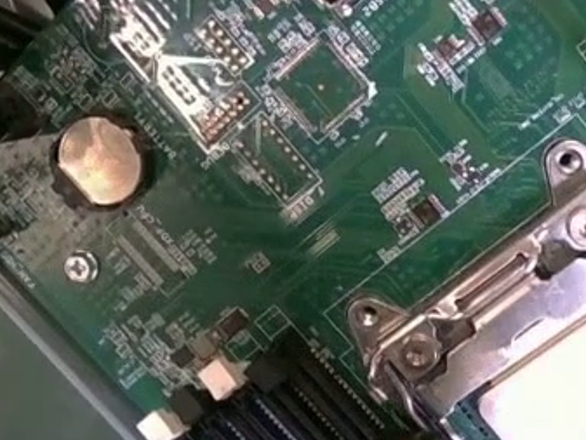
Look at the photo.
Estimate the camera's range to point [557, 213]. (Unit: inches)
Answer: 5.5 inches.
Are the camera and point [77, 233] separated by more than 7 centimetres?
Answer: Yes.
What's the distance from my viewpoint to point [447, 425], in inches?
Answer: 6.1 inches.
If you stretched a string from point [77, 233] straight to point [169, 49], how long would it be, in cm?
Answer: 5.0 centimetres.
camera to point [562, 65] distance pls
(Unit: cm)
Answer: 13.7 centimetres.
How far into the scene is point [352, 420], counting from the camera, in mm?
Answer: 162 millimetres.
